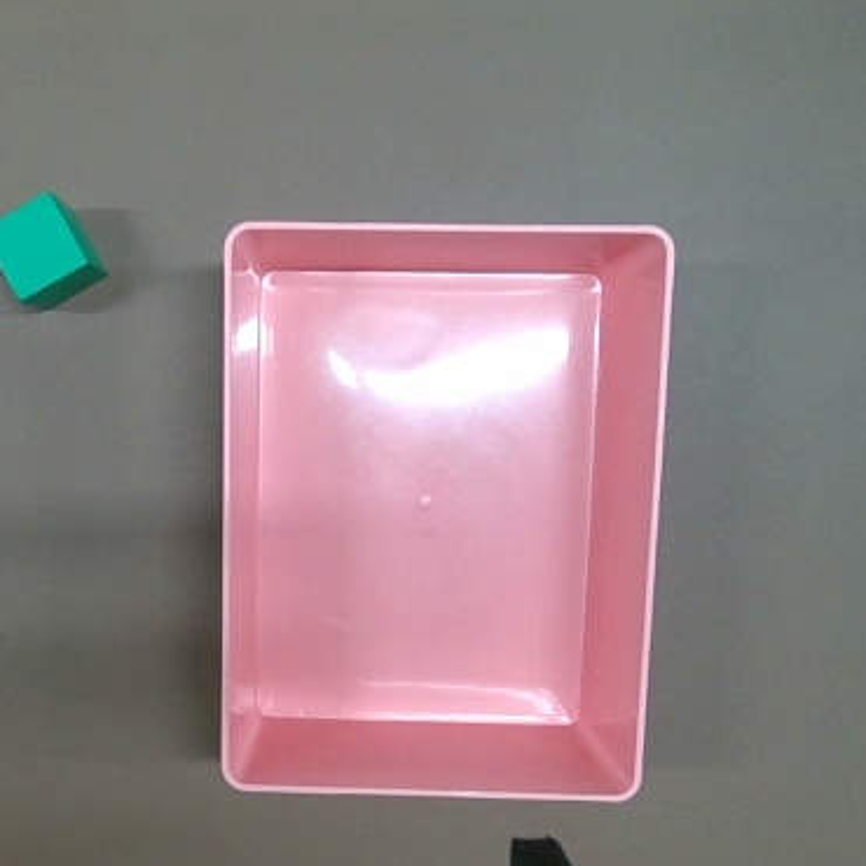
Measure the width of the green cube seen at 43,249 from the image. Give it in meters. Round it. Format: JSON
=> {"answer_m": 0.05}
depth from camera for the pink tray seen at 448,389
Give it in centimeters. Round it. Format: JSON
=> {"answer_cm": 59}
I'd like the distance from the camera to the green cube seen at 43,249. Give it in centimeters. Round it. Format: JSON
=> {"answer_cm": 54}
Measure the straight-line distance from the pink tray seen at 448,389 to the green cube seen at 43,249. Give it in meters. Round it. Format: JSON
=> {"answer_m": 0.27}
